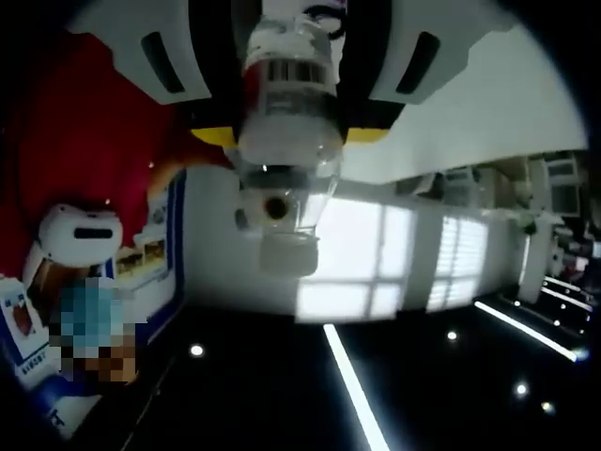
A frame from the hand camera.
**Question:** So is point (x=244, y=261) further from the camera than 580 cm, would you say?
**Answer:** No

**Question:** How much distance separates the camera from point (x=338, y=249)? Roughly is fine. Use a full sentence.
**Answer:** Looking through the camera, point (x=338, y=249) is about 263 cm away.

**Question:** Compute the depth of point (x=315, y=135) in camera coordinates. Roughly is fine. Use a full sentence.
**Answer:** In camera coordinates, point (x=315, y=135) has a depth of 8 cm.

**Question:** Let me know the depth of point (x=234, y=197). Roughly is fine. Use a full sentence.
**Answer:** The range from the camera to point (x=234, y=197) is 246 cm.

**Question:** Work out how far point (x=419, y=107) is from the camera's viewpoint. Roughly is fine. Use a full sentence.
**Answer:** The depth of point (x=419, y=107) is 50 cm.

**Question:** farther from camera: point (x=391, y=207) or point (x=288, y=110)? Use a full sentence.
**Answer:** Seen from the camera, of point (x=391, y=207) and point (x=288, y=110) the further one is point (x=391, y=207).

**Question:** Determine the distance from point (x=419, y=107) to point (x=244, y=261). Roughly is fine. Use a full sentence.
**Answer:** The distance of point (x=419, y=107) from point (x=244, y=261) is about 246 cm.

